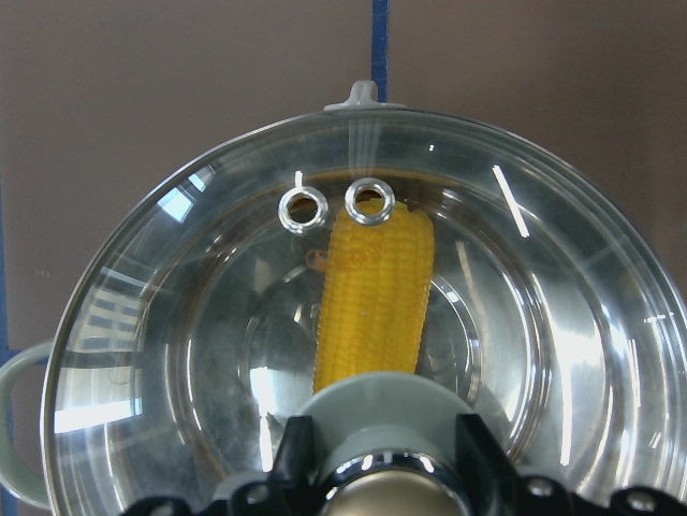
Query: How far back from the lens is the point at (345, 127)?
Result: 0.191 meters
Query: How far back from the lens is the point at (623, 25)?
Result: 0.304 meters
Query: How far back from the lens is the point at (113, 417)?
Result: 0.192 meters
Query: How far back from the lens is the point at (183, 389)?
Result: 0.221 meters
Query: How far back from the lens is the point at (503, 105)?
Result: 0.306 meters
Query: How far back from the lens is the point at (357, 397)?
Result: 0.146 meters
